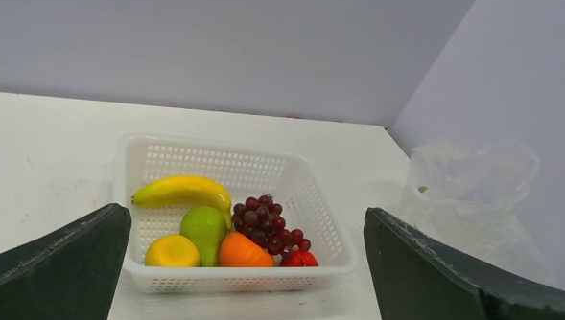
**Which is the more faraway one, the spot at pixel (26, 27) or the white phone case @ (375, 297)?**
This photo doesn't show any white phone case.

**Tell me whether the spot at pixel (470, 305) is closer to the camera than the spot at pixel (94, 57). Yes or no?**
yes

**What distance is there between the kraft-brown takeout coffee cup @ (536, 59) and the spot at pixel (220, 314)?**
I don't see the kraft-brown takeout coffee cup anywhere in the frame.

**The spot at pixel (90, 33): more than 40 centimeters from the lens or not? Yes or no?**
yes

**Can the camera see the basket right now? Yes or no?**
yes

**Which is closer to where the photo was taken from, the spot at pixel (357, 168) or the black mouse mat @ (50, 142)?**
This photo doesn't show any black mouse mat.

